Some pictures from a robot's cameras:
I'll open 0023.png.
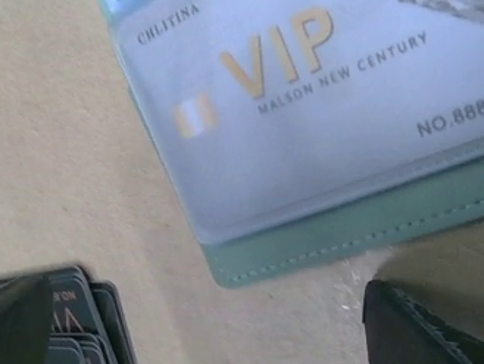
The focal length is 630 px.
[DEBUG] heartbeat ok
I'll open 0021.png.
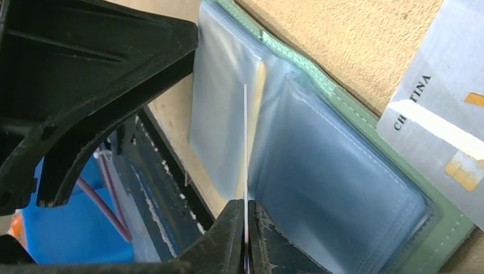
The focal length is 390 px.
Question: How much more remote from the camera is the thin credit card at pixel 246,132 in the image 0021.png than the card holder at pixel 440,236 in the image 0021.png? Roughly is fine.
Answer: 0.07 meters

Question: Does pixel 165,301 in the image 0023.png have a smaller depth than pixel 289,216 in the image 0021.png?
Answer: no

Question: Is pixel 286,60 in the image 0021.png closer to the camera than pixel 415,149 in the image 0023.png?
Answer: no

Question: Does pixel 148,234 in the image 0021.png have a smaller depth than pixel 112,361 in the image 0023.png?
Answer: no

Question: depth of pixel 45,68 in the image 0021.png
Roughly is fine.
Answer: 0.18 meters

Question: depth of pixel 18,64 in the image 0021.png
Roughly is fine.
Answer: 0.17 meters

